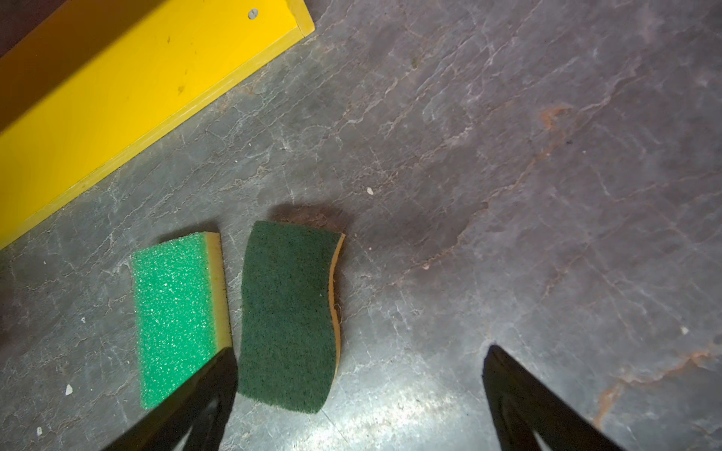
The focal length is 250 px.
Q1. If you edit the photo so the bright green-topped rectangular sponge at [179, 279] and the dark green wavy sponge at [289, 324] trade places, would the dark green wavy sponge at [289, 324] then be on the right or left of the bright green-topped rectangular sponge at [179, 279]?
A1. Left.

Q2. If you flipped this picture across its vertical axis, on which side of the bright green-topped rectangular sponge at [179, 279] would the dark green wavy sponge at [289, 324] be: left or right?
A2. Left.

